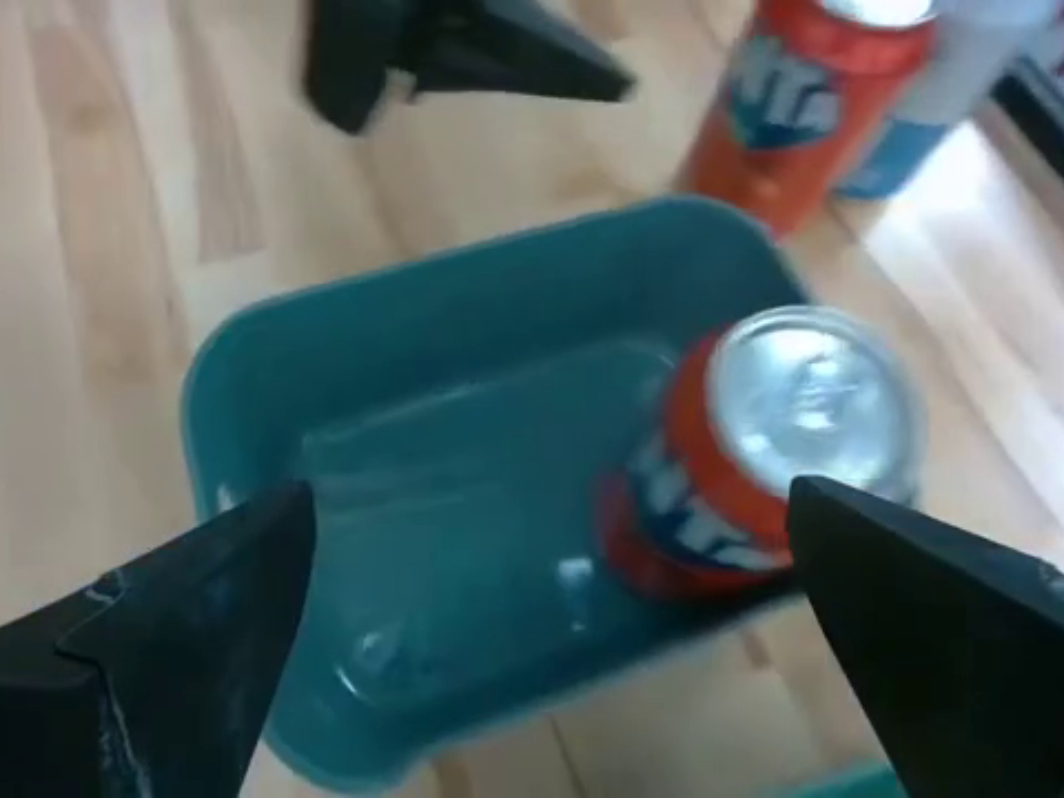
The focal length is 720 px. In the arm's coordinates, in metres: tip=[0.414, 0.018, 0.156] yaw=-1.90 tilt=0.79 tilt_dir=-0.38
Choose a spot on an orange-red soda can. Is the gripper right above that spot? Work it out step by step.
Orange-red soda can: at (763, 464)
Where the gripper would land: (511, 642)
Gap right in the picture ≈ 0.052 m
Gap up in the picture ≈ 0.027 m
Picture right, in the arm's axes = (cos(yaw), sin(yaw)) = (cos(-1.90), sin(-1.90)) = (-0.323, -0.946)
Picture up, in the arm's axes = (-sin(yaw), cos(yaw)) = (0.946, -0.323)
Move = gap right * picture right + gap up * picture up = 0.052 * (-0.323, -0.946) + 0.027 * (0.946, -0.323) = (0.009, -0.058) m
Goal = tip + move = (0.414, 0.018) + (0.009, -0.058) = (0.423, -0.040) m
Length of the move = sqrt(0.009^2 + (-0.058)^2) = 0.059 m
Lined up (within 0.02 m)? 0.059 >= 0.02, so no
